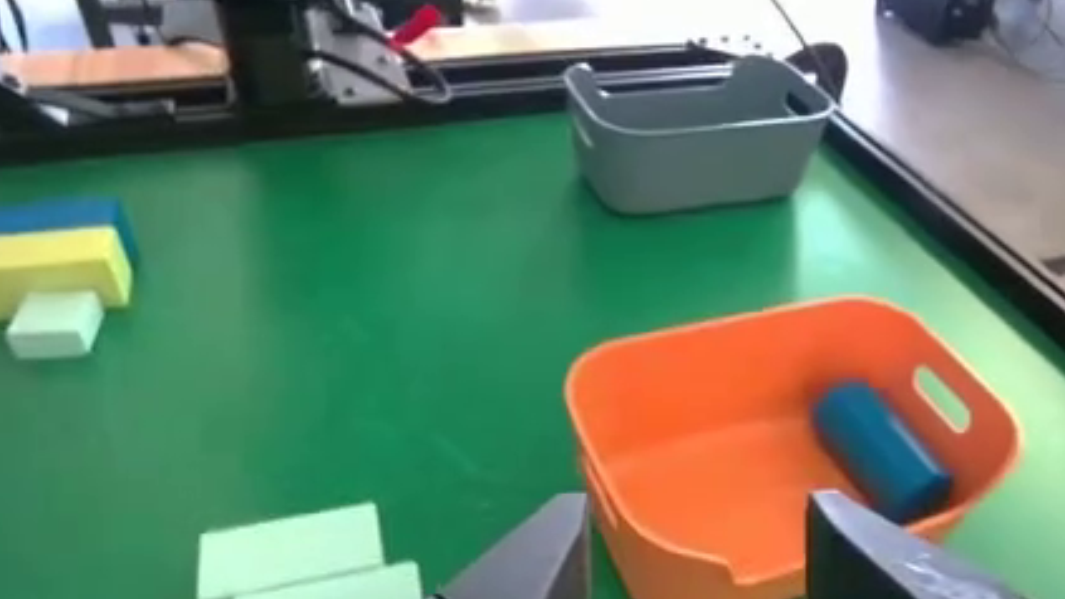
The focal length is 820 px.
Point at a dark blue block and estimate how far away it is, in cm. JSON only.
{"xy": [884, 461], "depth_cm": 31.6}
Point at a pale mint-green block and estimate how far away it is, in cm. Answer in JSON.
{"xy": [315, 544], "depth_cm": 28.8}
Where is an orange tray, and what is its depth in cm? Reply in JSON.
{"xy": [688, 398], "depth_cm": 33.6}
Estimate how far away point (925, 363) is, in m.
0.330
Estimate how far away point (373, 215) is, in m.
0.471
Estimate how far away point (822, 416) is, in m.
0.342
